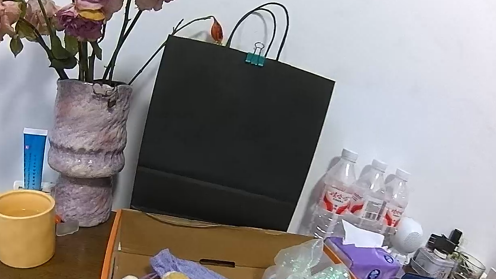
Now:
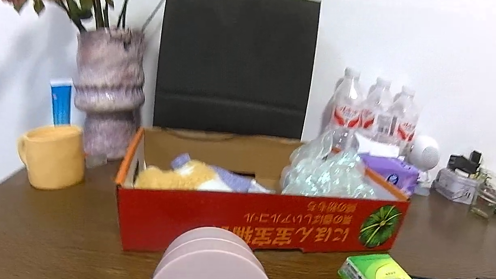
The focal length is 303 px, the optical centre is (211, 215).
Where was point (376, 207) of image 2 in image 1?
out of view
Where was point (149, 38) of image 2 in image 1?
[138, 88]
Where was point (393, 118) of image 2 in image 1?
[383, 203]
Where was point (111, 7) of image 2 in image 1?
[98, 57]
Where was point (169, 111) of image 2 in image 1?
[150, 186]
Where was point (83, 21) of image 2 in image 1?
[66, 68]
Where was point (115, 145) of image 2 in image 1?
[89, 212]
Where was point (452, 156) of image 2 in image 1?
[432, 236]
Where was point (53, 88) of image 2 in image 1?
[26, 135]
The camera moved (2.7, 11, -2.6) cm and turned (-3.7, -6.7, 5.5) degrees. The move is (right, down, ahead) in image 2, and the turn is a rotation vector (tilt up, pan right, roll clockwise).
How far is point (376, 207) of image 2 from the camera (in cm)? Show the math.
Same point in image 1: out of view, so can't triangulate
Depth ≈ 30.3 cm
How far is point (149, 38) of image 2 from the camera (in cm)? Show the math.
Same point in image 1: (138, 88)
Lens distortion: too large to triangulate
Depth ≈ 52.4 cm
